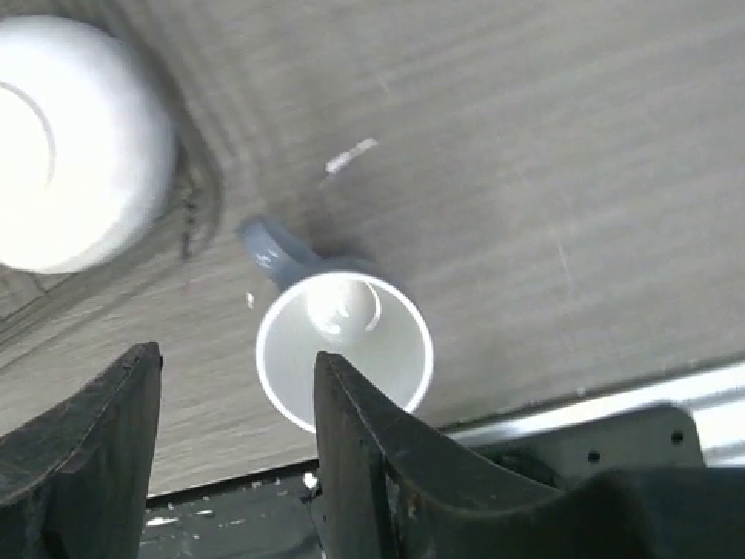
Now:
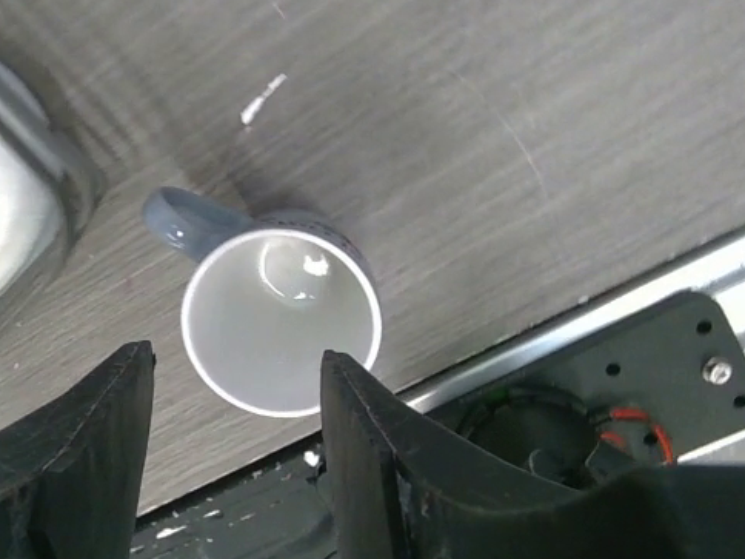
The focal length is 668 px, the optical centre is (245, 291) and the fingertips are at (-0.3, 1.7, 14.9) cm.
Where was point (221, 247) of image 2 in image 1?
[309, 277]
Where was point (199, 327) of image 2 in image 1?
[271, 342]
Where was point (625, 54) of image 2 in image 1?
[662, 195]
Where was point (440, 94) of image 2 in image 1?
[503, 189]
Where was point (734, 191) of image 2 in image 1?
[725, 328]
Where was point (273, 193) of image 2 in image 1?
[338, 238]
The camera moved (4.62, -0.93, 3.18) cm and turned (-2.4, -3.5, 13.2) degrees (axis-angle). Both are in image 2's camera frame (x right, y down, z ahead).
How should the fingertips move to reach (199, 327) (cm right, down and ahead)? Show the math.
Match in image 1: (271, 342)
Lens distortion: small
With the camera's turn undone = (271, 342) rotated by (2.4, 3.5, -13.2) degrees = (319, 302)
Shift in x = 319 - 199 = 120 px
Pixels from centre = 319 - 245 = 74 px
Depth = (focal length * move right - pixels from centre * move ahead) / shift = (668 * 4.62 - 74 * 3.18) / 120 = (3086.16 - 235.32) / 120 = 2850.84 / 120 = 23.8 cm
Right of the camera = (x - centre x) * depth / focal length = (199 - 245) * 23.8 / 668 = -1.6 cm
Down from the camera = (y - centre y) * depth / focal length = (327 - 291) * 23.8 / 668 = 1.3 cm
From the fingertips = (right, down, depth) - fingertips = (-1.6, 1.3, 23.8) - (-0.3, 1.7, 14.9) = (-1.3, -0.4, 8.9) cm
Between the fingers? no
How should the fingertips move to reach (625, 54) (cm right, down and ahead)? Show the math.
Match in image 1: (662, 195)
Lens distortion: small
With the camera's turn undone = (662, 195) rotated by (2.4, 3.5, -13.2) degrees = (687, 59)
Shift in x = 687 - 625 = 62 px
Pixels from centre = 687 - 245 = 442 px
Depth = (focal length * move right - pixels from centre * move ahead) / shift = (668 * 4.62 - 442 * 3.18) / 62 = (3086.16 - 1405.56) / 62 = 1680.6 / 62 = 27.1 cm
Right of the camera: about 15.6 cm
Down from the camera: about -9.7 cm
From the fingertips = (right, down, depth) - fingertips = (15.6, -9.7, 27.1) - (-0.3, 1.7, 14.9) = (15.9, -11.4, 12.2) cm
Between the fingers? no
